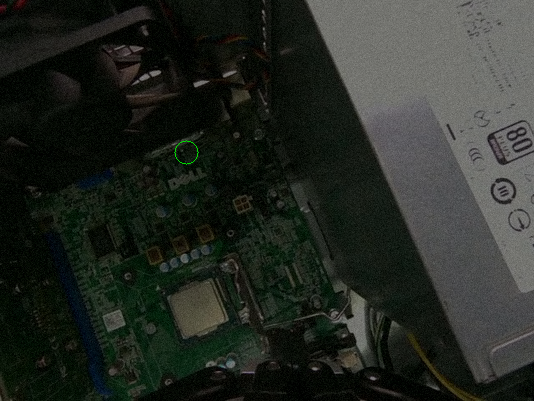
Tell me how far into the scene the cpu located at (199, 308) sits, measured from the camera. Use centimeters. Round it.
21

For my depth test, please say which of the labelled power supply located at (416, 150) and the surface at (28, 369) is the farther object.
surface at (28, 369)

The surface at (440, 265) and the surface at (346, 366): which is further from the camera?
surface at (346, 366)

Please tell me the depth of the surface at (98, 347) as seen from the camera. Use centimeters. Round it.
22

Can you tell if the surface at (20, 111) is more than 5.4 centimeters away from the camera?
yes

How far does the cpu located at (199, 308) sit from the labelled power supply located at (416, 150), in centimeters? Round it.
17

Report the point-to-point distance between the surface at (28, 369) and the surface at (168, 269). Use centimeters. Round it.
9

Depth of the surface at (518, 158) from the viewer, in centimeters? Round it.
8

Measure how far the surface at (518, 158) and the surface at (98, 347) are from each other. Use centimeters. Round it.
24

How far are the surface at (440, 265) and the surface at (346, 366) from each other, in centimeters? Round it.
15

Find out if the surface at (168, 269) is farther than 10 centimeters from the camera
yes

